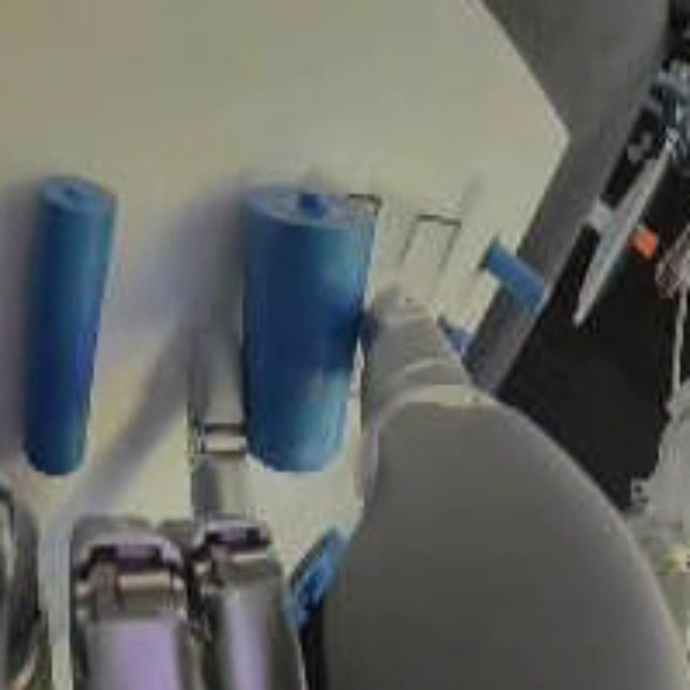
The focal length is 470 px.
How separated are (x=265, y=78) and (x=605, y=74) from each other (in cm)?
36.8

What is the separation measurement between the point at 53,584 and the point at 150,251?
0.090 metres

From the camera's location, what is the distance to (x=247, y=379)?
131 millimetres

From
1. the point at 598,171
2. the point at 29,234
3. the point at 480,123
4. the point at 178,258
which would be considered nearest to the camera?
the point at 29,234

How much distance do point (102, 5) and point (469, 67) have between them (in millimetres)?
148

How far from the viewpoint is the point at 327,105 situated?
129 mm

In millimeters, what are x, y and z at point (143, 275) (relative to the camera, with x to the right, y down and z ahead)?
(-47, -15, 106)

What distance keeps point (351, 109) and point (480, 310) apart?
0.248m

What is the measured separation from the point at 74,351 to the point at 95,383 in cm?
3.0

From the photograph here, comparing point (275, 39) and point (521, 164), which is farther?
point (521, 164)

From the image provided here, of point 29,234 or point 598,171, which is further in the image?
point 598,171

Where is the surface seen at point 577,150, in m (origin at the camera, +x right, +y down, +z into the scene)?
(0.206, -0.146, 0.389)

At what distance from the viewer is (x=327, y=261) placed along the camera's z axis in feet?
0.377

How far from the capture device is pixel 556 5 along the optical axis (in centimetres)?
22.0

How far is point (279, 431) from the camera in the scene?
0.131 metres

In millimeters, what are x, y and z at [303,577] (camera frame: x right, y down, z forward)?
(-30, 135, 321)

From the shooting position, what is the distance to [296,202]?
0.122 metres

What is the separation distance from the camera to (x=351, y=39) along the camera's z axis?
0.124 meters

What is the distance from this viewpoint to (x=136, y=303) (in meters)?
0.107

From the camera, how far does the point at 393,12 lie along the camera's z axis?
0.131m

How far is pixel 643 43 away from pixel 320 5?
47.9 centimetres

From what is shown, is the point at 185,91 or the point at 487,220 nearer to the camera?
the point at 185,91

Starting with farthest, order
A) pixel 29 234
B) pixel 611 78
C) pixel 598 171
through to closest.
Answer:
pixel 598 171 > pixel 611 78 > pixel 29 234
